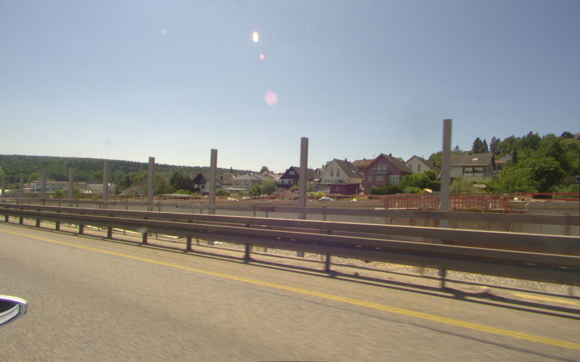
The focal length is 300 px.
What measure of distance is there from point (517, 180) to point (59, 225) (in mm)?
64785

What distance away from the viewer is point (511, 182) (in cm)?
5453

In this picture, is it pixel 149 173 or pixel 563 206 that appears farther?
pixel 563 206

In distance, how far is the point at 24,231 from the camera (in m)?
11.0

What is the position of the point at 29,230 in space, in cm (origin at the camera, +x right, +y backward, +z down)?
(-998, -1133, 161)

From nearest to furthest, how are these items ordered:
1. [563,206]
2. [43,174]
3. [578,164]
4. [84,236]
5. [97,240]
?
[97,240]
[84,236]
[563,206]
[43,174]
[578,164]

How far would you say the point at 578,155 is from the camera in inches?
3130

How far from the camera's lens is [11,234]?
1020 cm

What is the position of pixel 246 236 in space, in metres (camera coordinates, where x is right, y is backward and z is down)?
(-0.95, -6.36, 1.03)

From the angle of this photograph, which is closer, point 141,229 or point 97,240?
point 141,229

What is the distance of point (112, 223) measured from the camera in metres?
9.21

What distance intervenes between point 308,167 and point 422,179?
64.1 meters

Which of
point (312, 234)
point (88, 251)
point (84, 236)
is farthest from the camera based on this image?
point (84, 236)

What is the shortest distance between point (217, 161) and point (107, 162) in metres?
10.0

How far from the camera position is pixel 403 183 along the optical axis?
67031 mm

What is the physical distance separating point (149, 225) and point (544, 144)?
94592 millimetres

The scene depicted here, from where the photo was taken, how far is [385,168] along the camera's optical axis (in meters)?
77.2

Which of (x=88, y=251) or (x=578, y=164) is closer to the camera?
(x=88, y=251)

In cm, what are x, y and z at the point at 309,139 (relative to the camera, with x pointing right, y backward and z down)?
(77, -1173, -178)

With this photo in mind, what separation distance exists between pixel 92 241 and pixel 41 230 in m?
4.23

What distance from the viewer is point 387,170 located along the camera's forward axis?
76808 millimetres

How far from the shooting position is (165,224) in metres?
7.81

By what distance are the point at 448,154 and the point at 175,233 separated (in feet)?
26.4
